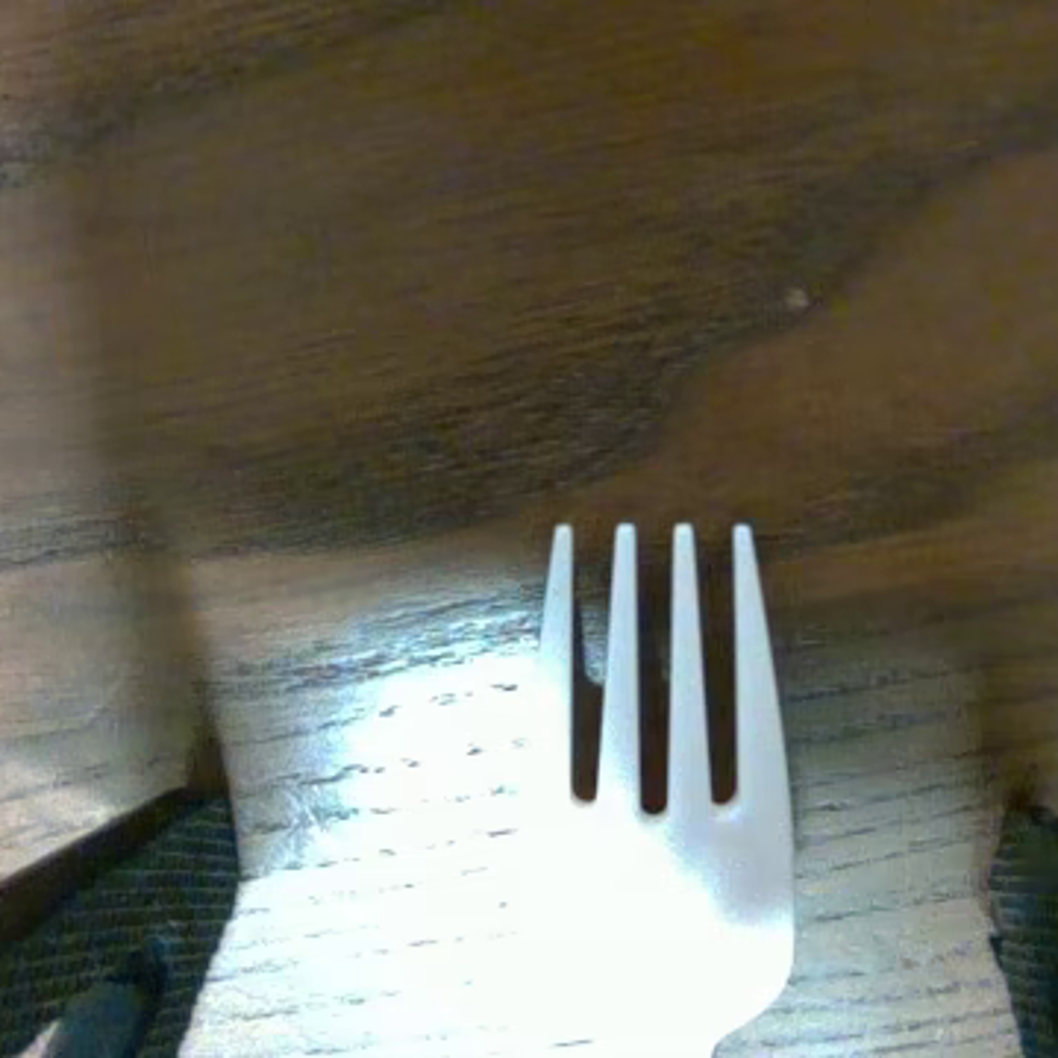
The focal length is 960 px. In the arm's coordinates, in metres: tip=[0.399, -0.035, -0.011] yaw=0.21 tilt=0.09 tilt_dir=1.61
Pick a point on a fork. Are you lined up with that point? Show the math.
Fork: pixel (668, 924)
Going straight down, the gripper lands at: (603, 869)
Error right in the image ≈ 0.007 m
Error up in the image ≈ -0.007 m
Image right, in the arm's axes = (cos(yaw), sin(yaw)) = (cos(0.21), sin(0.21)) = (0.978, 0.208)
Image up, in the arm's axes = (-sin(yaw), cos(yaw)) = (-0.208, 0.978)
Move = error right × image right + error up × image up = 0.007 × (0.978, 0.208) + (-0.007) × (-0.208, 0.978) = (0.008, -0.005) m
Target = tip + move = (0.399, -0.035) + (0.008, -0.005) = (0.407, -0.040) m
Length of the move = √(0.008² + (-0.005)²) = 0.009 m
Lined up (within 0.02 m)? 0.009 < 0.02, so yes
